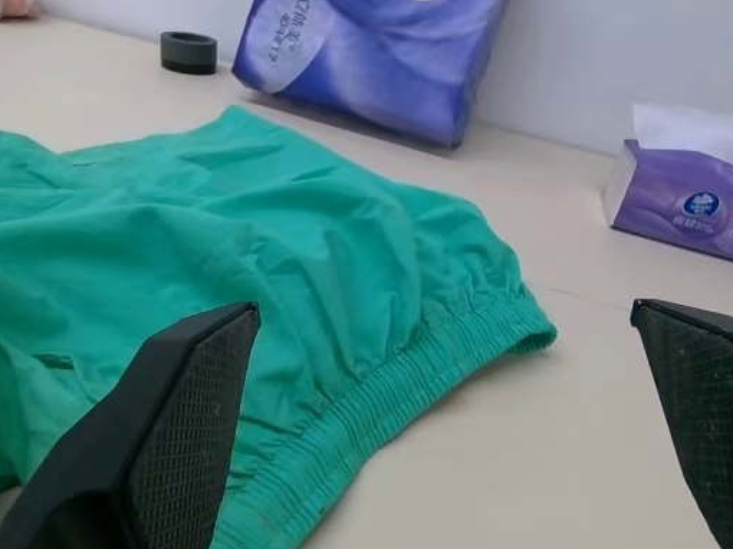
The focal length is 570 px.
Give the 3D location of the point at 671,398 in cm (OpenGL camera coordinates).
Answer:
(5.0, -2.0, -9.0)

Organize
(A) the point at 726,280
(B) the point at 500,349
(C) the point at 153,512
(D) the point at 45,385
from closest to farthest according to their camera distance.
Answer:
1. (C) the point at 153,512
2. (D) the point at 45,385
3. (B) the point at 500,349
4. (A) the point at 726,280

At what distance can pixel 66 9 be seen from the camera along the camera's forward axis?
2.418 ft

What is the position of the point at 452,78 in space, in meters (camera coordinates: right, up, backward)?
(0.078, 0.179, -0.511)

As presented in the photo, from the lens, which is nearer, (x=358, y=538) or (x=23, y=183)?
(x=358, y=538)

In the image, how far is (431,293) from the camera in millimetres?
274

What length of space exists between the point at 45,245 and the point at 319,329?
0.355ft

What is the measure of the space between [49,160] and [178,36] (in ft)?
1.240

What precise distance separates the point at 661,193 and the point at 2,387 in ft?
1.453

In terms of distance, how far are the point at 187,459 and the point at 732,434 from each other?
0.071m

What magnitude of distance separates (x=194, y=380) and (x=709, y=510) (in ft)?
0.246

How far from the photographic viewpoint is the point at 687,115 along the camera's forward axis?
0.475 meters

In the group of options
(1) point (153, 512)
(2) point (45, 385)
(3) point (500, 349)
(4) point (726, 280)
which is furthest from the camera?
(4) point (726, 280)

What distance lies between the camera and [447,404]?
0.253 meters

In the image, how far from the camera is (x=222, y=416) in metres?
0.086

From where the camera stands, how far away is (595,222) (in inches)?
18.37

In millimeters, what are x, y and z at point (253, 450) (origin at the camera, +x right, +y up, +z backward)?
(-38, -59, -192)

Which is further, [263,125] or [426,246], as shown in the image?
[263,125]

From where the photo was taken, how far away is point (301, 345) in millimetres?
217

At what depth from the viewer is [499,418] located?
0.819ft

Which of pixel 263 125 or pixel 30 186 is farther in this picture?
pixel 263 125

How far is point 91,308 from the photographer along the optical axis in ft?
0.710

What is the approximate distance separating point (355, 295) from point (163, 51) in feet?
1.680
